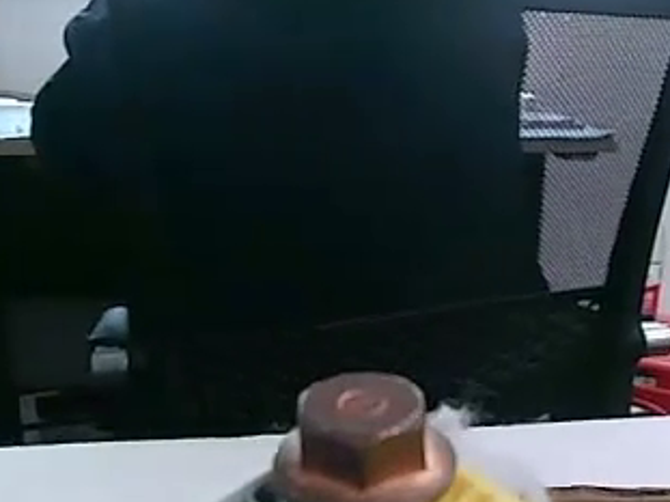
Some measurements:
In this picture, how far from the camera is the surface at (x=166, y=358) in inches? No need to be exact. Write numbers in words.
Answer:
thirty inches
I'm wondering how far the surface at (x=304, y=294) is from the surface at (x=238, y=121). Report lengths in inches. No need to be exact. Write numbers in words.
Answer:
six inches
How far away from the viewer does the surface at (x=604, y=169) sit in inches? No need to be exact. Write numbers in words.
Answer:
thirty-one inches
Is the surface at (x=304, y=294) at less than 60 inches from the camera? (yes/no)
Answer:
yes
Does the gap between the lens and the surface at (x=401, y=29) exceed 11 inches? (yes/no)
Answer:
yes
